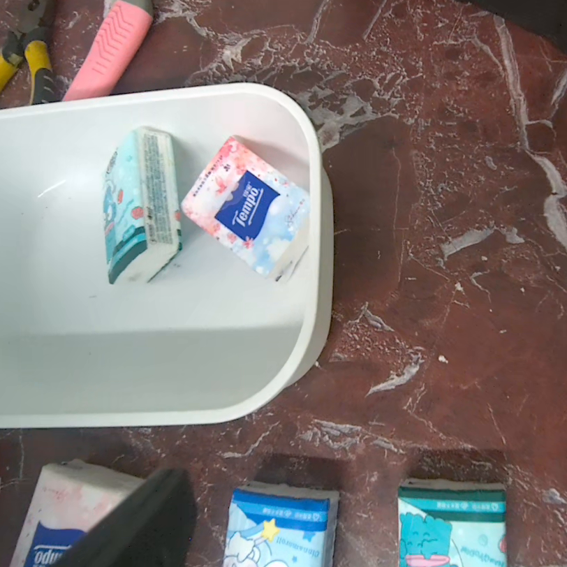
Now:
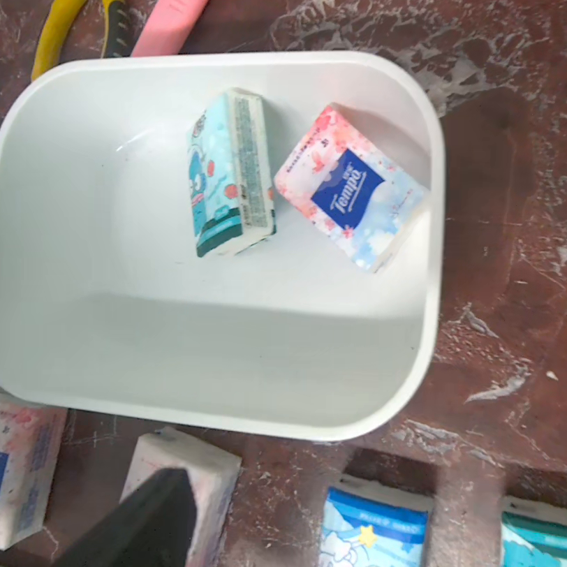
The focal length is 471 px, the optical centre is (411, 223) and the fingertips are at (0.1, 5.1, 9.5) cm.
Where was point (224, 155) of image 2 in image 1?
[132, 182]
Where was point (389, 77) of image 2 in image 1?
[277, 103]
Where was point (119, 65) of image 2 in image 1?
[37, 111]
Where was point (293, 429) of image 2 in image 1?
[184, 415]
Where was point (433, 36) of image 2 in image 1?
[326, 79]
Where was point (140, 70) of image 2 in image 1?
[57, 114]
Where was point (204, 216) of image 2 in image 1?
[114, 242]
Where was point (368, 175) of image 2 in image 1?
[265, 191]
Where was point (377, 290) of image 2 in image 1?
[278, 297]
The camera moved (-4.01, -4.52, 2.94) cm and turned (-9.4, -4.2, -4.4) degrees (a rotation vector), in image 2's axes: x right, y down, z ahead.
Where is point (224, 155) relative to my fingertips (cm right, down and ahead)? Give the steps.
Same point in image 1: (132, 182)
Lens distortion: small
Without the rotation = (132, 182) rotated by (9.4, 4.2, 4.4) degrees = (176, 85)
Parallax in y = 85 − 155 = -70 px
Pixels from centre = 85 − 223 = -138 px
Depth = (focal length × move down − pixels from centre × move ahead) ÷ parallax = (471 × (-4.52) − (-138) × 2.94) ÷ (-70) = (-2128.92 − (-405.72)) ÷ (-70) = -1723.2 ÷ (-70) = 24.6 cm
Right of the camera ≈ -9.7 cm
Down from the camera ≈ -3.3 cm
Offset = (right, down, depth) − fingertips = (-9.7, -3.3, 24.6) − (0.1, 5.1, 9.5) = (-9.8, -8.4, 15.1) cm
Would closing now pinch that exact spot? no
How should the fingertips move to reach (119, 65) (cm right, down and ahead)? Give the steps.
Same point in image 1: (37, 111)
Lens distortion: small
Without the rotation = (37, 111) rotated by (9.4, 4.2, 4.4) degrees = (83, 6)
Parallax in y = 6 − 65 = -59 px
Pixels from centre = 6 − 223 = -217 px
Depth = (focal length × move down − pixels from centre × move ahead) ÷ parallax = (471 × (-4.52) − (-217) × 2.94) ÷ (-59) = (-2128.92 − (-637.98)) ÷ (-59) = -1490.94 ÷ (-59) = 25.3 cm
Right of the camera ≈ -15.7 cm
Down from the camera ≈ -7.9 cm
Offset = (right, down, depth) − fingertips = (-15.7, -7.9, 25.3) − (0.1, 5.1, 9.5) = (-15.8, -13.0, 15.8) cm
Would closing now pinch that exact spot? no
